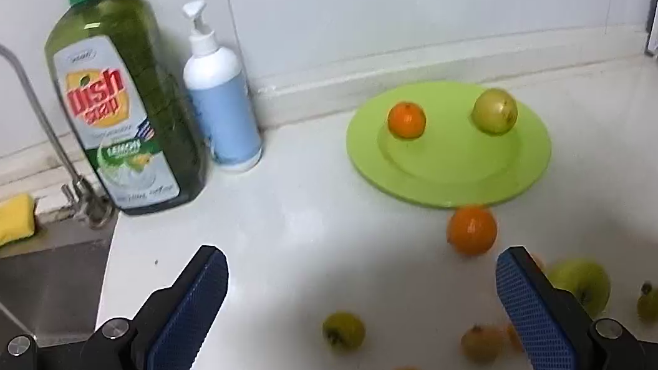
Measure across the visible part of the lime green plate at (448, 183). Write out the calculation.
True span: about 22.0 cm
Edges: (345, 145), (551, 145)
Apparent span = 551 - 345 = 206 px
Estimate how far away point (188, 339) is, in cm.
7.8
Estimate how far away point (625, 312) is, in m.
0.23
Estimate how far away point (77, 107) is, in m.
0.27
